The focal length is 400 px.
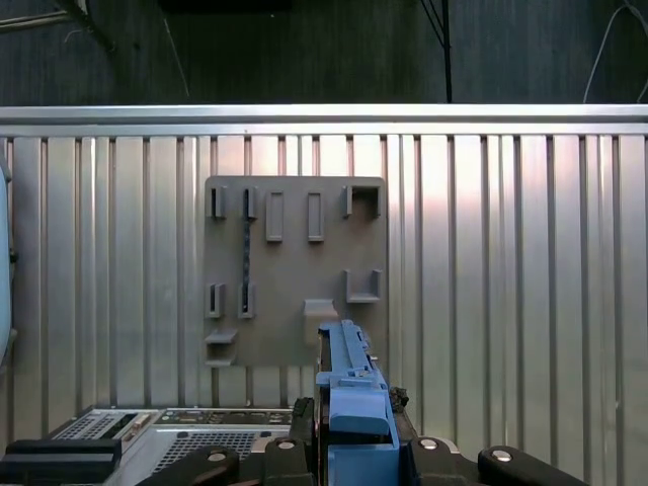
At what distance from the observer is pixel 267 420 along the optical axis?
0.423 metres

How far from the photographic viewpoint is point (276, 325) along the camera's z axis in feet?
1.496

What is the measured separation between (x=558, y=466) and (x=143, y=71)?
1.449 meters

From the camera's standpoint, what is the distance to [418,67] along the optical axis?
4.248ft

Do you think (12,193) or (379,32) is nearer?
(12,193)

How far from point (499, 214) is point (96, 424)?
498 mm

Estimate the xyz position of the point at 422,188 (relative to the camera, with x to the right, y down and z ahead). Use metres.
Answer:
(0.115, -0.069, 0.469)

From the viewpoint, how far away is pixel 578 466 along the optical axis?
47.0 centimetres

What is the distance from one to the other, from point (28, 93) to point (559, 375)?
160.6cm

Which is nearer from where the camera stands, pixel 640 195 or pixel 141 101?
pixel 640 195

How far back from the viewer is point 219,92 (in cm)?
128.7

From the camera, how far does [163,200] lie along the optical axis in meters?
0.463

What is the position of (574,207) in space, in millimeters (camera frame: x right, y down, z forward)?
(297, -48, 471)

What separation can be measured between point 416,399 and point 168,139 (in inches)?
16.51

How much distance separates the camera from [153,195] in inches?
18.20

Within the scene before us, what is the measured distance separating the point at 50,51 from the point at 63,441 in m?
1.404

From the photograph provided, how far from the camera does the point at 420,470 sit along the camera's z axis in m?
0.096

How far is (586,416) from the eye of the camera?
0.470 meters

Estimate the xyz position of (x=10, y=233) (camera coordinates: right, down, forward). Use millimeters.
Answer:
(-350, -16, 442)

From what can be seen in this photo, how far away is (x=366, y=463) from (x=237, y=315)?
0.357 m
